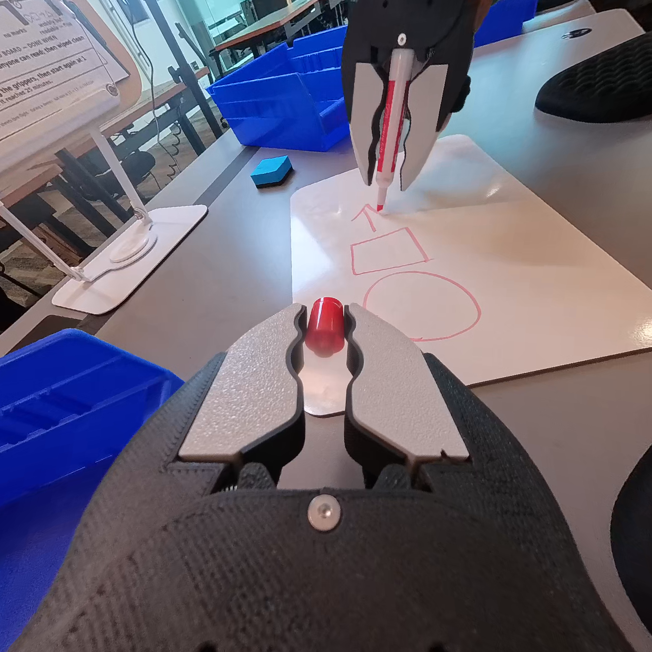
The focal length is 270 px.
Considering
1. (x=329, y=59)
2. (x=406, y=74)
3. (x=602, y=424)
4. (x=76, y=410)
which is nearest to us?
(x=602, y=424)

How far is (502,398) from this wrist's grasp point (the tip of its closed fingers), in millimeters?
114

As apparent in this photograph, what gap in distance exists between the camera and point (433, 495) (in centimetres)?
5.6

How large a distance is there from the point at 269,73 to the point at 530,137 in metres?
0.541

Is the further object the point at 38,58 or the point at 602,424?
the point at 38,58

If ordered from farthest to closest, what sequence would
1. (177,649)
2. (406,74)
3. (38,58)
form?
1. (38,58)
2. (406,74)
3. (177,649)

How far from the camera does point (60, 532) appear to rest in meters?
0.184

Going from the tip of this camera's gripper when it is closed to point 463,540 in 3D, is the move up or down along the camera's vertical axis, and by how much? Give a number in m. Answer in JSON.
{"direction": "down", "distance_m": 0.046}

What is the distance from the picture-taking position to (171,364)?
251mm

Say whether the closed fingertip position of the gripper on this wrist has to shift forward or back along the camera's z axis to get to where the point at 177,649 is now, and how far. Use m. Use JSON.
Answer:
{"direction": "back", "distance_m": 0.108}

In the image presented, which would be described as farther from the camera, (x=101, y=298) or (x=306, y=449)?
(x=101, y=298)

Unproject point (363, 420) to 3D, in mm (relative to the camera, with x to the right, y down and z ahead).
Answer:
(10, 25, 72)

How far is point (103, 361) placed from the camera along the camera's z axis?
15.3cm

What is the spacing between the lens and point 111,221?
2.598 m

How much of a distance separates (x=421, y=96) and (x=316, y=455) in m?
0.276

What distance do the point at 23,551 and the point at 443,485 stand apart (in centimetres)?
28.5

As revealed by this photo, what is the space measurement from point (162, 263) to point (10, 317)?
196.1 cm

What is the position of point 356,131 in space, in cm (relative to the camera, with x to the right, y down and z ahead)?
(2.7, -17.8, 25.0)

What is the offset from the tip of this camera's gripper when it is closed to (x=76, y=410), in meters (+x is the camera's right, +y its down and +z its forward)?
(-0.155, 0.061, 0.026)

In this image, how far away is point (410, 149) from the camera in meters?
0.240

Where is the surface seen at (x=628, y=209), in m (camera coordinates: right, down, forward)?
(0.226, -0.087, 0.205)

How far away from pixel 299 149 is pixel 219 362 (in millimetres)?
493

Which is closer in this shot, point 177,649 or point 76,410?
point 177,649

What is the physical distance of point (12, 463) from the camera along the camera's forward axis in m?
0.183

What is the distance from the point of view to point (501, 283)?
0.199 metres

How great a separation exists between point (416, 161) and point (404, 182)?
2.1cm

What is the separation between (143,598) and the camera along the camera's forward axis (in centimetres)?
4.0
